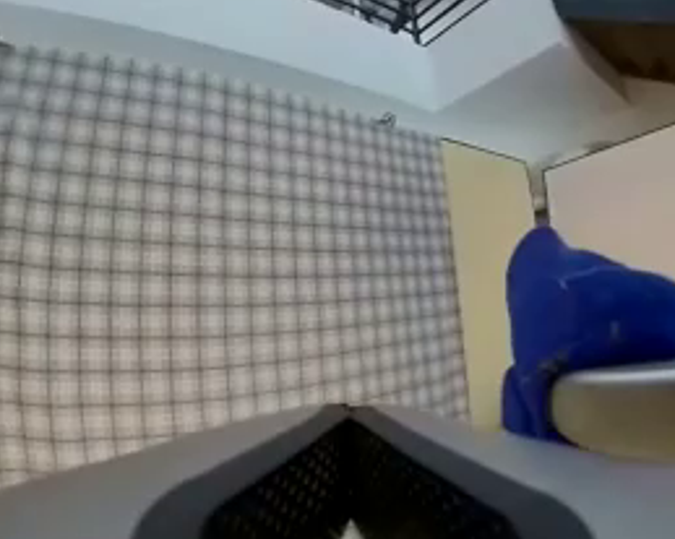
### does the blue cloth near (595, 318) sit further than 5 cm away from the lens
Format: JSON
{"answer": true}

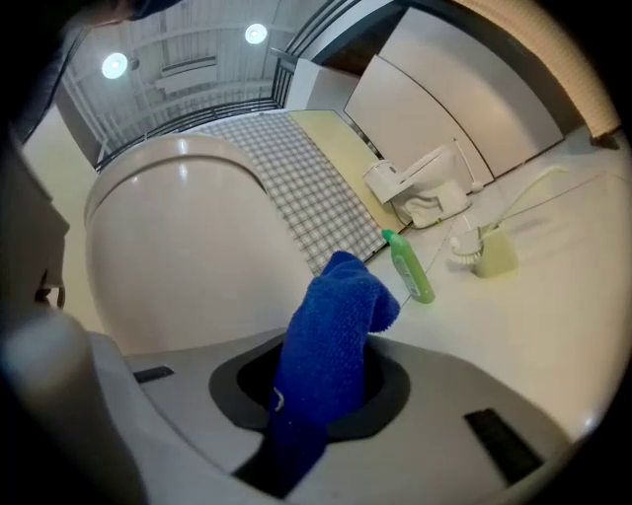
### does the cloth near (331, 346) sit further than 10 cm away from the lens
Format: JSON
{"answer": false}

